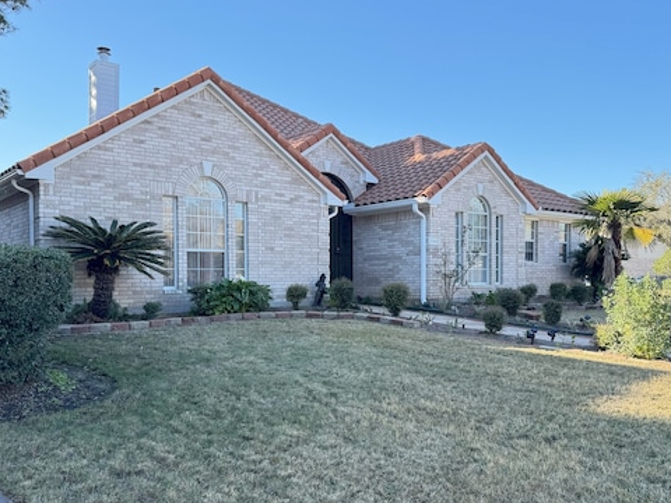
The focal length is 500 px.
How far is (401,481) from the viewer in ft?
12.1

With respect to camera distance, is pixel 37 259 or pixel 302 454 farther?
pixel 37 259

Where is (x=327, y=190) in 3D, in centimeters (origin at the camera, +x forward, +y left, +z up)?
(1457, 21, 175)

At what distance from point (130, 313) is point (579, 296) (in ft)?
49.8

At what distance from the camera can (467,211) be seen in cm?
1657

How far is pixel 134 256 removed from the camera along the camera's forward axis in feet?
34.6

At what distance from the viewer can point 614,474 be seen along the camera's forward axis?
12.5 ft

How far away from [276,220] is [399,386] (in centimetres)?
824

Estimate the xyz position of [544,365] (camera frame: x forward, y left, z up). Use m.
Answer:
(7.67, -3.27, -1.78)

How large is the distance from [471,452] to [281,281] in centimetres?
983

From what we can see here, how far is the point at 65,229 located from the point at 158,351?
424cm

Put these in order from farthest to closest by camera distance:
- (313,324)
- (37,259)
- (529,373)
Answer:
(313,324) → (529,373) → (37,259)

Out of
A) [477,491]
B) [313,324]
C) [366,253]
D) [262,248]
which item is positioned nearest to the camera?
[477,491]

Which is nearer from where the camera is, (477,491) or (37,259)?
(477,491)

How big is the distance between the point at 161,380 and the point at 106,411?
106cm

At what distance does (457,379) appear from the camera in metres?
6.66

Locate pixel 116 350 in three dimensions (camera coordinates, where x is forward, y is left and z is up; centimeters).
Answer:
(780, 338, -153)

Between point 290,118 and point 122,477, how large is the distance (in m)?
17.2

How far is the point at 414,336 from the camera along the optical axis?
9905 mm

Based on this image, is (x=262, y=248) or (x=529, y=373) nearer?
(x=529, y=373)

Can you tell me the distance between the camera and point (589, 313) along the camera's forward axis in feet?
53.0

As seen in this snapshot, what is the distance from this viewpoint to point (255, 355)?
758 cm

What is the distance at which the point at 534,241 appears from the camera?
19863 millimetres
